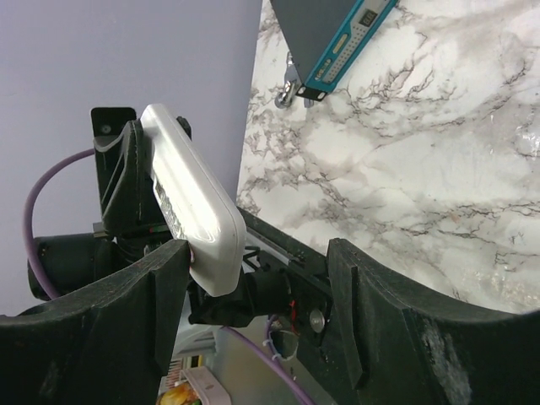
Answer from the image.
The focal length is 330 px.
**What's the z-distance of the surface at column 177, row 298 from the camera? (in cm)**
About 12.8cm

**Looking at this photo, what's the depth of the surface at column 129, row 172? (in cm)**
About 20.2cm

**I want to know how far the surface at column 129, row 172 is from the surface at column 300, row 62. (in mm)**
About 298mm

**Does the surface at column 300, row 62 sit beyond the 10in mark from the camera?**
Yes

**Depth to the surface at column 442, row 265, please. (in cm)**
About 28.6cm

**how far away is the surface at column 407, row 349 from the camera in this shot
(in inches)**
About 2.6in

